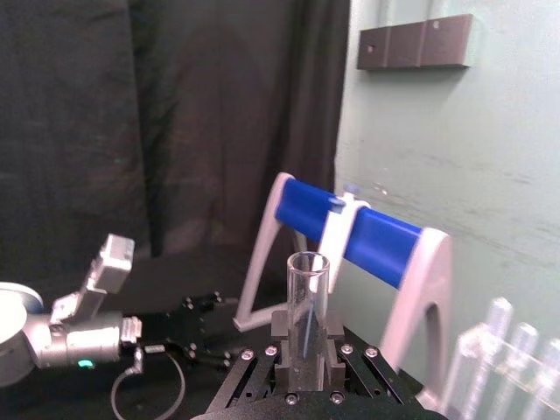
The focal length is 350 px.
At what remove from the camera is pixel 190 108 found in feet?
2.562

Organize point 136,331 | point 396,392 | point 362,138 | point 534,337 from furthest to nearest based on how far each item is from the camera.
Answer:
1. point 362,138
2. point 136,331
3. point 534,337
4. point 396,392

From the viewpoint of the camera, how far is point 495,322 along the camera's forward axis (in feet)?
1.025

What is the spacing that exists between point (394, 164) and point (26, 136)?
2.551ft

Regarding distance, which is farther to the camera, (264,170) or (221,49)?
(264,170)

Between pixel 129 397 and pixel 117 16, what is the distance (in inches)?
25.48

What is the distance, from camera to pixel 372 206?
0.915 m

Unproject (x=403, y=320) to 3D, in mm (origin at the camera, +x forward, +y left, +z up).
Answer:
(352, -128, -113)

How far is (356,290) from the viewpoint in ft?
3.306

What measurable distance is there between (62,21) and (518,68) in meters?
0.808

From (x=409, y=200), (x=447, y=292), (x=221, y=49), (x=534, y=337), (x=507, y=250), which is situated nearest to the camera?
(x=534, y=337)

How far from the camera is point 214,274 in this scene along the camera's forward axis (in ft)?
2.590

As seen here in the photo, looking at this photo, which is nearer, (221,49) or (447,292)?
(447,292)

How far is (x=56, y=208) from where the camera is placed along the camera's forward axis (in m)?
0.700

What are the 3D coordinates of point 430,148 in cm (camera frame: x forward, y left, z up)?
(75.9, -33.3, 13.8)

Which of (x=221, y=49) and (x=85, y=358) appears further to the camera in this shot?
(x=221, y=49)

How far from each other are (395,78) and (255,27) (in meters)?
0.344

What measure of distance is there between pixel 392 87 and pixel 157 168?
0.580 m

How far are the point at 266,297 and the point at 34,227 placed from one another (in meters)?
0.492

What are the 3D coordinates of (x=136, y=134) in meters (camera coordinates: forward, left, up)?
(0.729, 0.304, 0.162)

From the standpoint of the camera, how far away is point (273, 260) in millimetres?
1017

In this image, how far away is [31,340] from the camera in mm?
356

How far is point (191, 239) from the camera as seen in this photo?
0.899 metres
